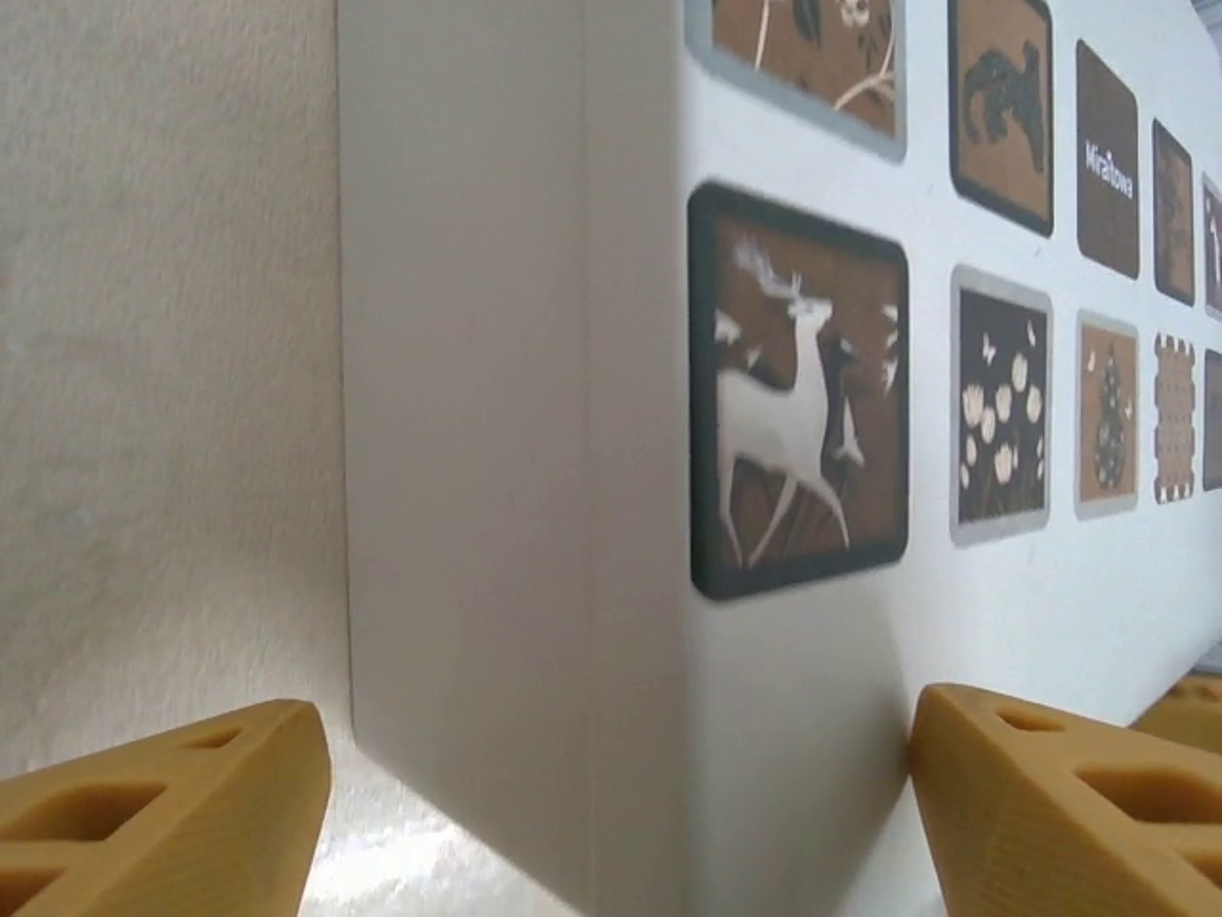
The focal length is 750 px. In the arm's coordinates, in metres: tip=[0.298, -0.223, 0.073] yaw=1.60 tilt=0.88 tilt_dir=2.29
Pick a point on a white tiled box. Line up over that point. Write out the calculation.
White tiled box: pixel (497, 480)
Where the gripper would land: (609, 725)
Gap right in the picture ≈ -0.014 m
Gap up in the picture ≈ 0.030 m
Picture right, in the arm's axes = (cos(yaw), sin(yaw)) = (cos(1.60), sin(1.60)) = (-0.029, 1.000)
Picture up, in the arm's axes = (-sin(yaw), cos(yaw)) = (-1.000, -0.029)
Move = gap right × picture right + gap up × picture up = -0.014 × (-0.029, 1.000) + 0.030 × (-1.000, -0.029) = (-0.030, -0.015) m
New position = tip + move = (0.298, -0.223) + (-0.030, -0.015) = (0.268, -0.238) m
Length of the move = √((-0.030)² + (-0.015)²) = 0.034 m
Lined up to begin with (within 0.02 m)? 0.034 ≥ 0.02, so no
